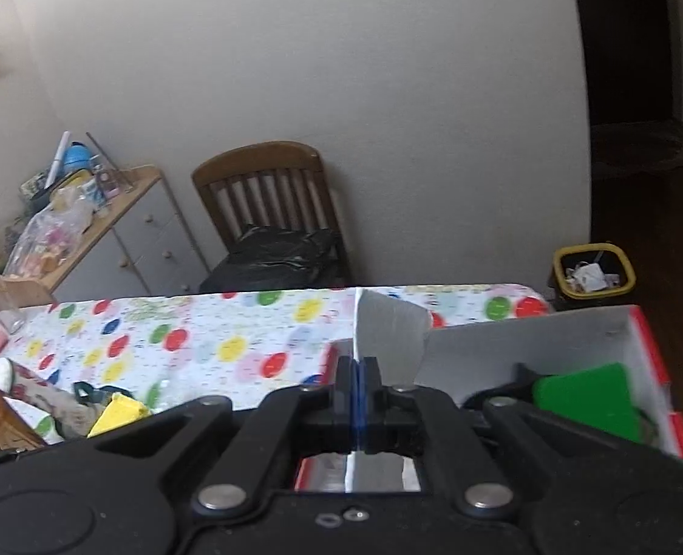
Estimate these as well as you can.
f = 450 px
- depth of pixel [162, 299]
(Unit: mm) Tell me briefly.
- In camera coordinates, pixel [162, 299] has a depth of 728 millimetres.
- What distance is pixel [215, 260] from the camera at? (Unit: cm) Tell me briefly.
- Pixel [215, 260] is at a depth of 149.2 centimetres.
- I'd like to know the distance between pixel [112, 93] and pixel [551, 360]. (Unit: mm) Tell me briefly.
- Straight-line distance, pixel [112, 93] to pixel [551, 360]: 1345 millimetres.
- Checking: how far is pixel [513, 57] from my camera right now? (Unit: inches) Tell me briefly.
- Pixel [513, 57] is at a depth of 36.9 inches.
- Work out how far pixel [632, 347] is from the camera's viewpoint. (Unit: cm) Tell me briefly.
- Pixel [632, 347] is at a depth of 31.6 centimetres.
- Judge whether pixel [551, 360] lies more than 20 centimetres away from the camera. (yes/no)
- yes
